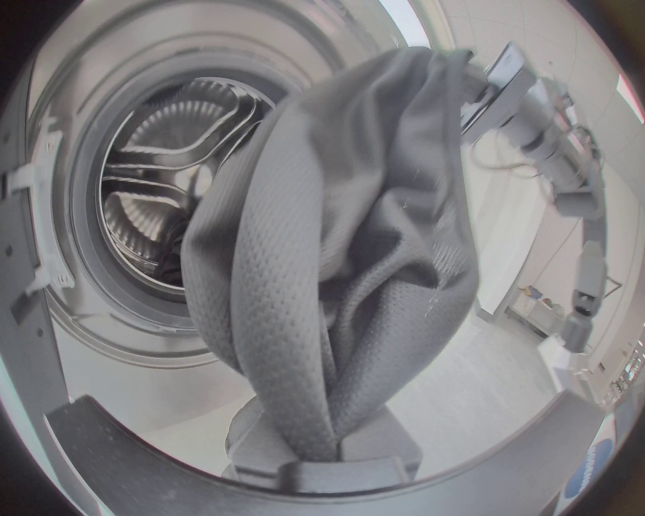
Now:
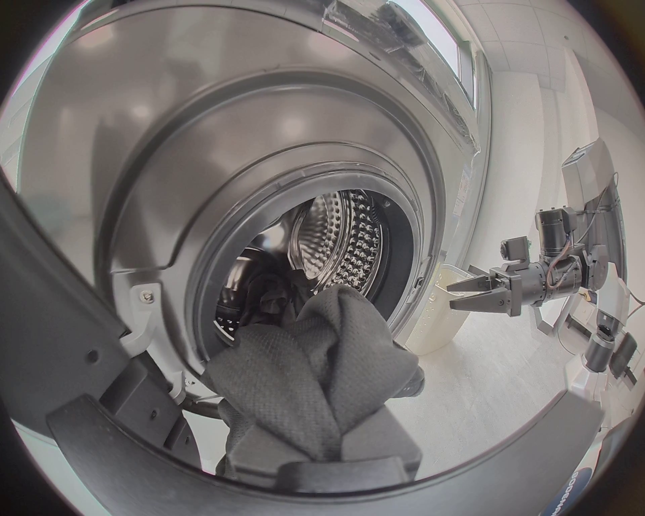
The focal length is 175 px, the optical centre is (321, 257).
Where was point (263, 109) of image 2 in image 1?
out of view
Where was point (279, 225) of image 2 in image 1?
[207, 165]
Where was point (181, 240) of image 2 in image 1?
moved
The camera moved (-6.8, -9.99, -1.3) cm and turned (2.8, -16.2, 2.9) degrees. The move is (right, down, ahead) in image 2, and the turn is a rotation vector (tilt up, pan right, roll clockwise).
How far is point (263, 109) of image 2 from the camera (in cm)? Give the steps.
Match in image 1: out of view, so can't triangulate
Depth ≈ 8.0 cm
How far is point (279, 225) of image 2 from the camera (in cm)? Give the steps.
Match in image 1: (207, 165)
Lens distortion: too large to triangulate
Depth ≈ 41.2 cm
